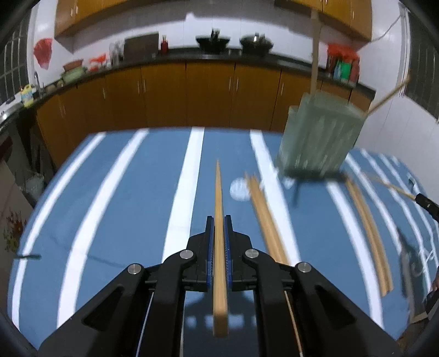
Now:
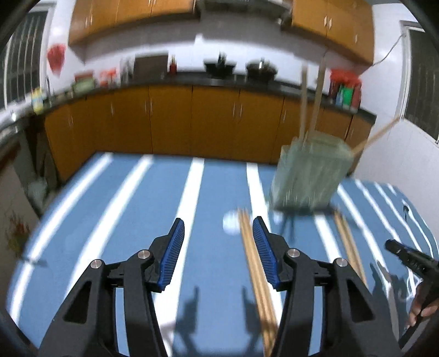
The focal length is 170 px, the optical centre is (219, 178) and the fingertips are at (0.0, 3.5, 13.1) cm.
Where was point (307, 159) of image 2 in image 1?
[318, 119]
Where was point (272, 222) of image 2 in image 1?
[284, 188]
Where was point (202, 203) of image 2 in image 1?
[206, 171]
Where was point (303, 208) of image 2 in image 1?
[313, 173]
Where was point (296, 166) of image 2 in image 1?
[307, 126]
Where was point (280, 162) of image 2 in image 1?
[289, 121]
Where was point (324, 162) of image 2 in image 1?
[336, 123]
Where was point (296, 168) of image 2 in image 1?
[307, 127]
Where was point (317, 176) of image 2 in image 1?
[328, 138]
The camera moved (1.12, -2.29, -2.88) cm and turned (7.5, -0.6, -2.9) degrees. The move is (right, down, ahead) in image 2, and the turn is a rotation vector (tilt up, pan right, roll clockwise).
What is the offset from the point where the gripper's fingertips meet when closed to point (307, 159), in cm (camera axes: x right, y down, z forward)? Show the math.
Match in image 1: (318, 119)
Lens distortion: too large to triangulate
Depth ≈ 22.8 cm
Right of the camera ≈ 13.2 cm
Down from the camera ≈ -2.7 cm
From the fingertips = (right, down, depth) - fingertips = (13.2, -2.7, 22.8) - (0.0, 3.5, 13.1) = (13.2, -6.2, 9.7) cm
Between the fingers? no
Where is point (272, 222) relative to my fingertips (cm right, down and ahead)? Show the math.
Match in image 1: (284, 188)
Lens distortion: small
Without the rotation = (284, 188) rotated by (-7.5, 0.6, 2.9) degrees = (286, 214)
Shift in x = 286 - 272 = 14 px
Pixels from centre = 286 - 219 = 67 px
Depth = (focal length * move right - pixels from centre * move ahead) / shift = (170 * 1.12 - 67 * (-2.88)) / 14 = (190.4 - (-192.96)) / 14 = 383.36 / 14 = 27.4 cm
Right of the camera ≈ 9.2 cm
Down from the camera ≈ 7.6 cm
From the fingertips = (right, down, depth) - fingertips = (9.2, 7.6, 27.4) - (0.0, 3.5, 13.1) = (9.2, 4.1, 14.3) cm
Between the fingers? no
